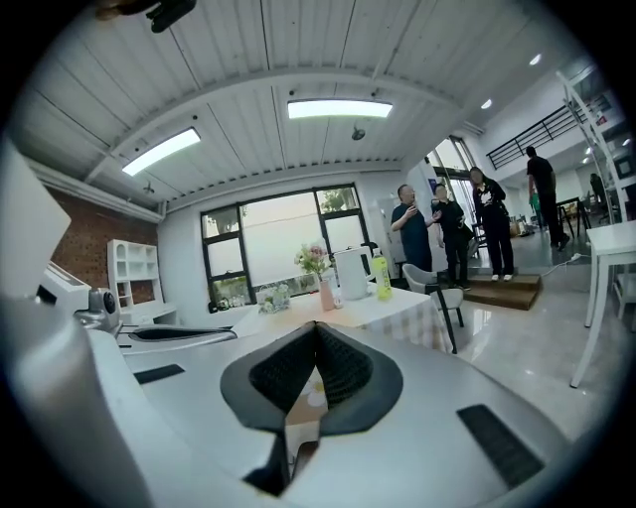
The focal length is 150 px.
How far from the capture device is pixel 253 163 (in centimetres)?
231.0

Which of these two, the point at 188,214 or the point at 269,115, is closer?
the point at 269,115

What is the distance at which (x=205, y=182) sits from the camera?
7.742ft

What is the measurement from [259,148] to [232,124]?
620 millimetres

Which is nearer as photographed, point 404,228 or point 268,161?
point 404,228

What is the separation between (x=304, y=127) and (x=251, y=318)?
2.417 m

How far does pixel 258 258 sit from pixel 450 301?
3029mm

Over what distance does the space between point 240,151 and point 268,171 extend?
75.9 cm

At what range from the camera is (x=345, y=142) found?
2253 mm

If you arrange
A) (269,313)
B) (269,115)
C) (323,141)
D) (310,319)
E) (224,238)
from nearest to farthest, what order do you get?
(310,319) → (269,313) → (269,115) → (323,141) → (224,238)

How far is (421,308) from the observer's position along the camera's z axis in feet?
1.495

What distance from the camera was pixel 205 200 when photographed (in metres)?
2.673

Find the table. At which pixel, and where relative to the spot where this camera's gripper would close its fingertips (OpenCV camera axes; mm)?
(388, 303), offset (282, 150, 437)

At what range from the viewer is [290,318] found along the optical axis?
59.4 centimetres

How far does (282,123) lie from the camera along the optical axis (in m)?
1.638

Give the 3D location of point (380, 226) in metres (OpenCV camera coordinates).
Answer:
(1.099, -0.449, 2.542)

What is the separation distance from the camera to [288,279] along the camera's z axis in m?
2.929

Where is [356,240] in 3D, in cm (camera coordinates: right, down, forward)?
(80.5, -23.9, 312.9)
